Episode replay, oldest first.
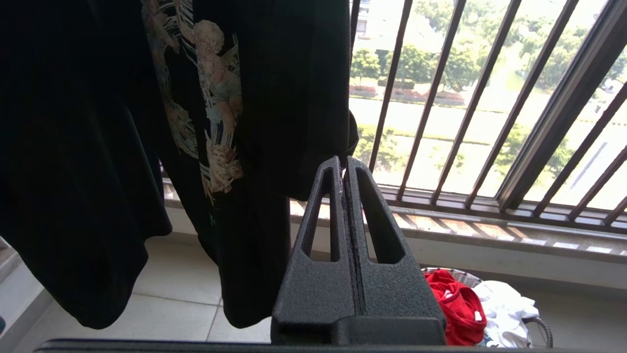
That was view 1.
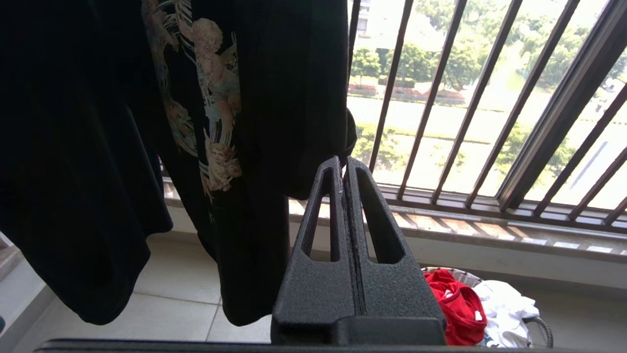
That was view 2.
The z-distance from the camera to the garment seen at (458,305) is 765 millimeters.
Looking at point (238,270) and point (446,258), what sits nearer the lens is point (238,270).
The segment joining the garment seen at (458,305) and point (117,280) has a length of 742 millimeters.
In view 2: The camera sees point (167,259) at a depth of 1281 millimeters.
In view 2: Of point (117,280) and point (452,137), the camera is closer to point (117,280).
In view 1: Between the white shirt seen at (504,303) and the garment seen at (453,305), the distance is 185 millimeters.
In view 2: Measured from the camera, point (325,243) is 1238 millimeters away.
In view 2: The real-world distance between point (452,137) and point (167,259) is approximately 1165 millimeters.
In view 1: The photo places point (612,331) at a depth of 1167 millimeters.
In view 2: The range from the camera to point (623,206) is 1091 millimeters.
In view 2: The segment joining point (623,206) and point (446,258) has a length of 615 millimeters.
